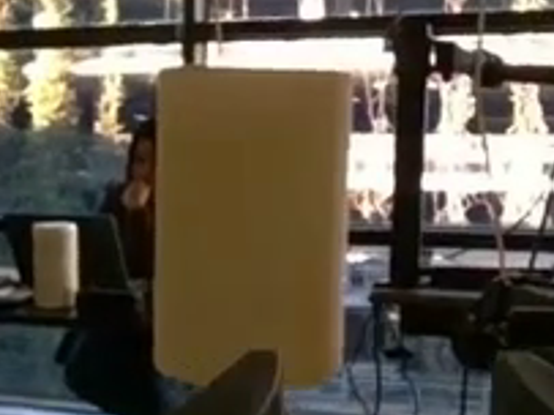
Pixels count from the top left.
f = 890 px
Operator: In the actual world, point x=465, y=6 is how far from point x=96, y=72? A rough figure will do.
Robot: 155 centimetres
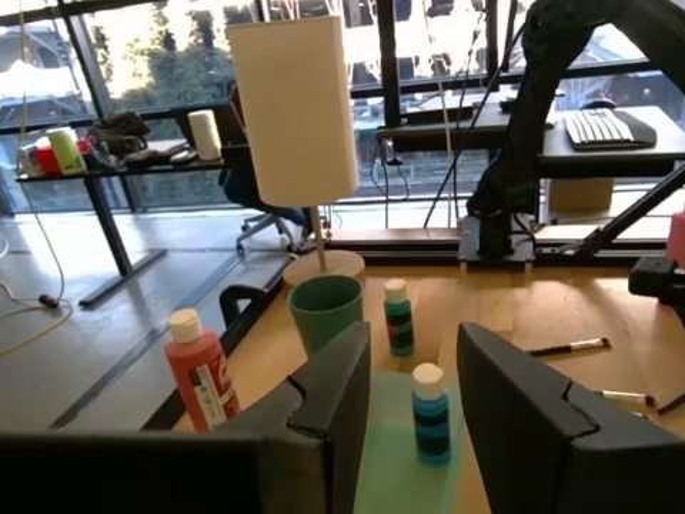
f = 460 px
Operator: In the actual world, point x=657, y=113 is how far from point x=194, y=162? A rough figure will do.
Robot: 188 centimetres
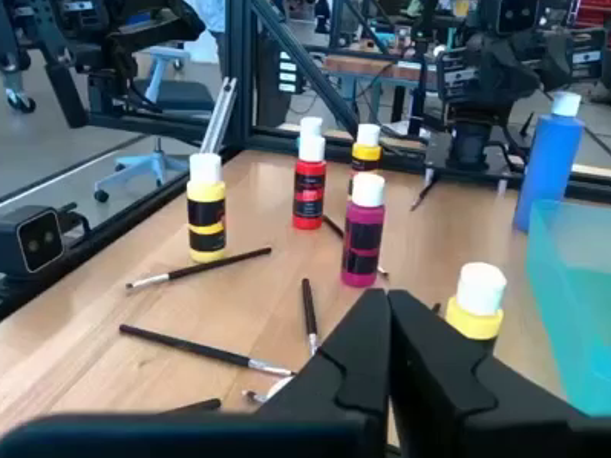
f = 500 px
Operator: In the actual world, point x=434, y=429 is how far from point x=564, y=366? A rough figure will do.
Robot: 34 centimetres
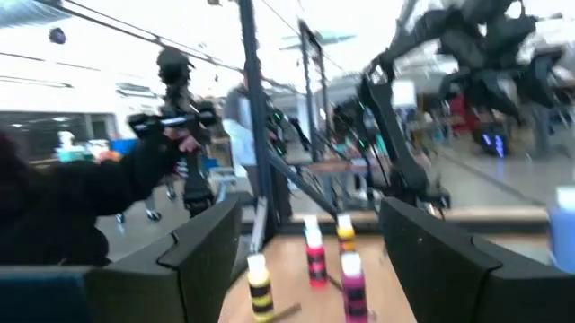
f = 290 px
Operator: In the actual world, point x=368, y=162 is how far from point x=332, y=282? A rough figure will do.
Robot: 150 centimetres
